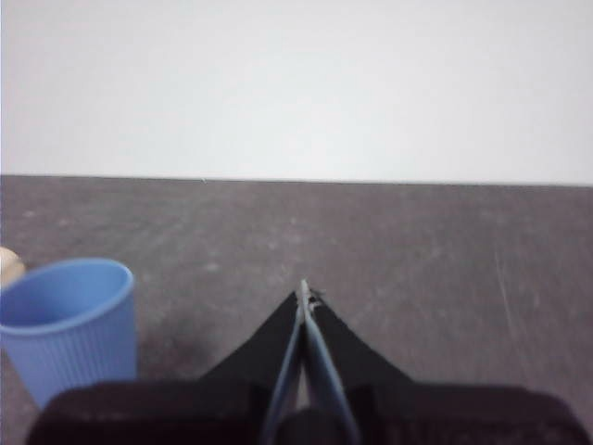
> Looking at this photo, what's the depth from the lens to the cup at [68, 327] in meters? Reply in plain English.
The cup at [68, 327] sits 0.240m from the camera.
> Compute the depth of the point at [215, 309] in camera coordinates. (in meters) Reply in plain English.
The point at [215, 309] appears at a camera distance of 0.422m.
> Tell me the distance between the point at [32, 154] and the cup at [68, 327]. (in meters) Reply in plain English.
The segment joining the point at [32, 154] and the cup at [68, 327] has a length of 0.725m.
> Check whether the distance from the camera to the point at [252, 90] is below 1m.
yes
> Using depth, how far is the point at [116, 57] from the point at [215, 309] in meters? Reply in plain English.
Straight-line distance, the point at [116, 57] to the point at [215, 309]: 0.525m.
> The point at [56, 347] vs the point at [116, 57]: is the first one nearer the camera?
yes
